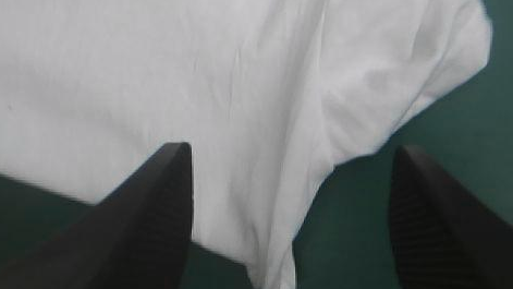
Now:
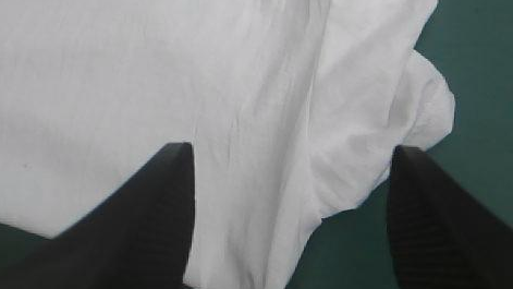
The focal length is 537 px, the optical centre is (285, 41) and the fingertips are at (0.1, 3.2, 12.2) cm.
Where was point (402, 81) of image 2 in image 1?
[431, 5]
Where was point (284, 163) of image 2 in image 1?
[292, 103]
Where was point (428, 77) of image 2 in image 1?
[462, 0]
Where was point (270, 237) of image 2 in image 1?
[276, 186]
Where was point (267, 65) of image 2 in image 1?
out of view
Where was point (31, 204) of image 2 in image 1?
[17, 150]
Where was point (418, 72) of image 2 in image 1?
out of view
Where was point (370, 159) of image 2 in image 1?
[391, 98]
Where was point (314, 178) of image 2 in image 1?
[325, 119]
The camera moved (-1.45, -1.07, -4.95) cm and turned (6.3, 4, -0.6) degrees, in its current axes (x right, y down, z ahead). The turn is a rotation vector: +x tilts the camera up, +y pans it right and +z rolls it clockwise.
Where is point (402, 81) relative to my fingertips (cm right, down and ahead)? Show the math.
In image 1: (431, 5)
Lens distortion: small
Without the rotation = (431, 5) rotated by (-6.3, -4, 0.6) degrees = (391, 66)
Parallax in y = 66 - 81 = -15 px
Pixels from centre = 66 - 41 = 25 px
Depth = (focal length * move down - pixels from centre * move ahead) / parallax = (537 * (-1.07) - 25 * (-4.95)) / (-15) = (-574.59 - (-123.75)) / (-15) = -450.84 / (-15) = 30.1 cm
Right of the camera = (x - centre x) * depth / focal length = (402 - 285) * 30.1 / 537 = 6.6 cm
Down from the camera = (y - centre y) * depth / focal length = (81 - 41) * 30.1 / 537 = 2.2 cm
Offset = (right, down, depth) - fingertips = (6.6, 2.2, 30.1) - (0.1, 3.2, 12.2) = (6.5, -1.0, 17.9) cm
Between the fingers? no
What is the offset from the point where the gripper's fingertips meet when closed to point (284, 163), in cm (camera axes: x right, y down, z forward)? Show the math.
In image 1: (292, 103)
Lens distortion: small
Without the rotation = (292, 103) rotated by (-6.3, -4, 0.6) degrees = (253, 164)
Parallax in x = 253 - 284 = -31 px
Pixels from centre = 253 - 285 = -32 px
Depth = (focal length * move right - pixels from centre * move ahead) / parallax = (537 * (-1.45) - (-32) * (-4.95)) / (-31) = (-778.65 - 158.4) / (-31) = -937.05 / (-31) = 30.2 cm
Right of the camera = (x - centre x) * depth / focal length = (284 - 285) * 30.2 / 537 = -0.1 cm
Down from the camera = (y - centre y) * depth / focal length = (163 - 41) * 30.2 / 537 = 6.9 cm
Offset = (right, down, depth) - fingertips = (-0.1, 6.9, 30.2) - (0.1, 3.2, 12.2) = (-0.2, 3.7, 18.0) cm
Between the fingers? no
